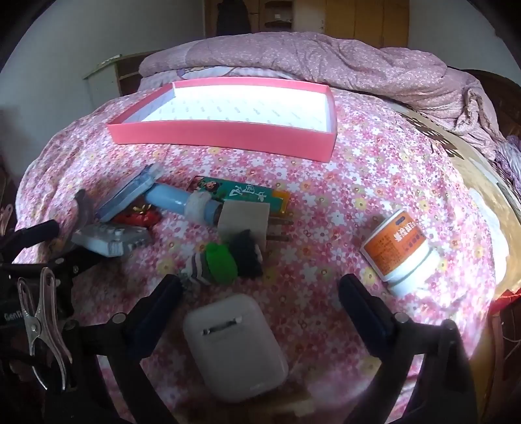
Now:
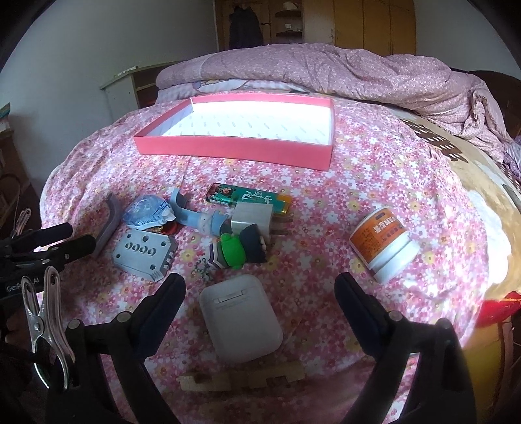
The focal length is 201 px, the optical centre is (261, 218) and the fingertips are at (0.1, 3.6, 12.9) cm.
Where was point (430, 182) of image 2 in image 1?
[438, 179]
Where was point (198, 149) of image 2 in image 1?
[178, 136]
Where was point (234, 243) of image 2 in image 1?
[222, 254]
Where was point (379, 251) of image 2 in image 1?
[400, 263]
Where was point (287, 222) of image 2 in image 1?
[285, 225]
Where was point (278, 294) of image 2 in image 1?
[279, 315]
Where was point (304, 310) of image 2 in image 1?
[311, 333]
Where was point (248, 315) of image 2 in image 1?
[246, 348]
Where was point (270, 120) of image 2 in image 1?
[260, 105]
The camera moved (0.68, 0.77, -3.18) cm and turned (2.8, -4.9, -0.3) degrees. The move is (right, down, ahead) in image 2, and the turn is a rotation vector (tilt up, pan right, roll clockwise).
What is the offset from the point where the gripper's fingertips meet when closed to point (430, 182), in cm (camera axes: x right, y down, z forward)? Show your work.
Same point in image 1: (438, 179)
Lens distortion: too large to triangulate
Depth by eye ≈ 16.2 cm
Right of the camera ≈ 19.0 cm
Down from the camera ≈ -4.1 cm
Offset = (right, down, depth) - fingertips = (19.0, -4.1, 16.2) - (0.1, 3.6, 12.9) = (18.9, -7.7, 3.3) cm
Between the fingers? no
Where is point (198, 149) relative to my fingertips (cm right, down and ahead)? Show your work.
Same point in image 1: (178, 136)
Lens distortion: too large to triangulate
Depth by eye ≈ 23.4 cm
Right of the camera ≈ -8.0 cm
Down from the camera ≈ -8.7 cm
Offset = (right, down, depth) - fingertips = (-8.0, -8.7, 23.4) - (0.1, 3.6, 12.9) = (-8.1, -12.3, 10.5) cm
Between the fingers? no
